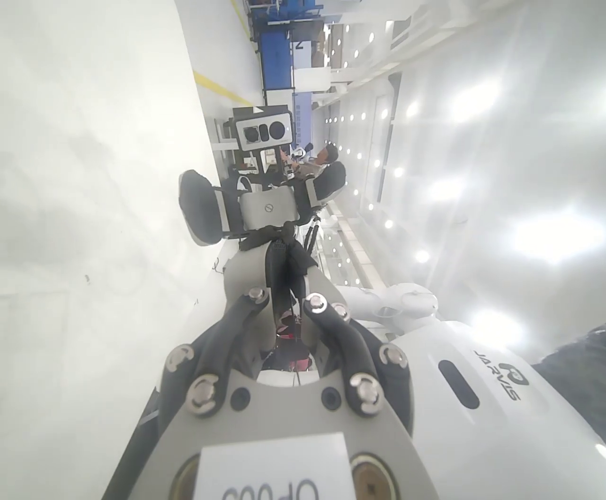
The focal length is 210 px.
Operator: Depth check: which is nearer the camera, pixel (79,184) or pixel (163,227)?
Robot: pixel (79,184)
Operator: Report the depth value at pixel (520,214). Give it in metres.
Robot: 3.29
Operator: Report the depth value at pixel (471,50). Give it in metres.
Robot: 3.65
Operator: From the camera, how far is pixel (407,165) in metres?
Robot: 5.22
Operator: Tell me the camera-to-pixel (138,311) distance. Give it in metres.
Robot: 0.31
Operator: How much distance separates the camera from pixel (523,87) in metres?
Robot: 3.08
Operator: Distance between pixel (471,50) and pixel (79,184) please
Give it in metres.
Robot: 5.84
